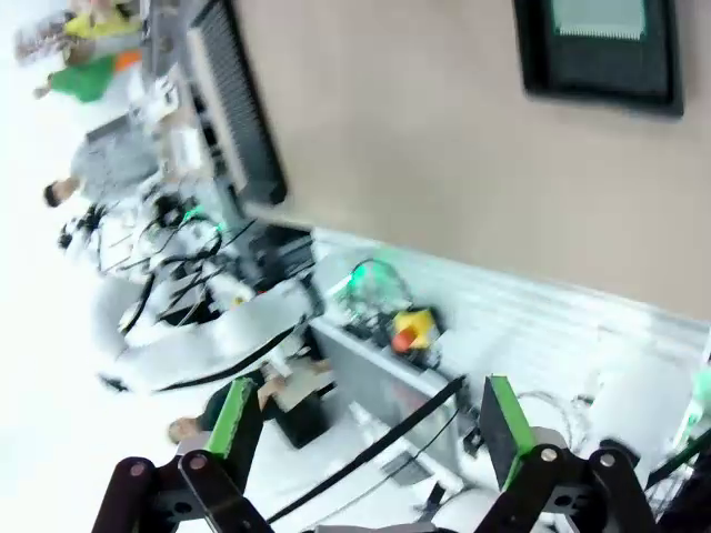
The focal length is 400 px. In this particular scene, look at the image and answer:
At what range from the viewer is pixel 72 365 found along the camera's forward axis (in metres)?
4.356

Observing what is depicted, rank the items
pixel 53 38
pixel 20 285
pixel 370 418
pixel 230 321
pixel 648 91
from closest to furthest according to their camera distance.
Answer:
1. pixel 648 91
2. pixel 230 321
3. pixel 370 418
4. pixel 53 38
5. pixel 20 285

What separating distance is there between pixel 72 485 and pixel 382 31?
191.06 inches

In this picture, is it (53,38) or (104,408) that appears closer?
(53,38)

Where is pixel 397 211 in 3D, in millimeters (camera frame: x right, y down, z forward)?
(57, -90, 567)

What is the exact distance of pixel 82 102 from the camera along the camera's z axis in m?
3.496

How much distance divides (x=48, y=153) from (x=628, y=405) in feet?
17.829

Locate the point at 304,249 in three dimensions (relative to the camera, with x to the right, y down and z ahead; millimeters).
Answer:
(-311, -150, 2353)

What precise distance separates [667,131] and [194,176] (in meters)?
2.091

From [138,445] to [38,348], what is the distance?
206.1 centimetres

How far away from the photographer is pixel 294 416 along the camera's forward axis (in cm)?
319.1

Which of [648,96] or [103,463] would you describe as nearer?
[648,96]

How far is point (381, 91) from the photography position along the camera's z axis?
1.543ft

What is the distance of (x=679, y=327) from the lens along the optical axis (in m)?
0.402

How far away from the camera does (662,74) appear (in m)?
0.201

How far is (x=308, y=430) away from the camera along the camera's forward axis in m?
3.273

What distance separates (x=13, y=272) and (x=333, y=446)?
4373mm

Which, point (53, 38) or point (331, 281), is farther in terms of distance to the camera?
point (53, 38)

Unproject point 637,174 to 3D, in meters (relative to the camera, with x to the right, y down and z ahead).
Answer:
(0.235, -0.084, 0.270)

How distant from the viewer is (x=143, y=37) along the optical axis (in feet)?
11.919

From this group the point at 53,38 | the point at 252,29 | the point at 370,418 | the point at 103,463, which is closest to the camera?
the point at 252,29

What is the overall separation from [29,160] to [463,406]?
5188 millimetres

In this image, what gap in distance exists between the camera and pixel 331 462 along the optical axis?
10.356 feet
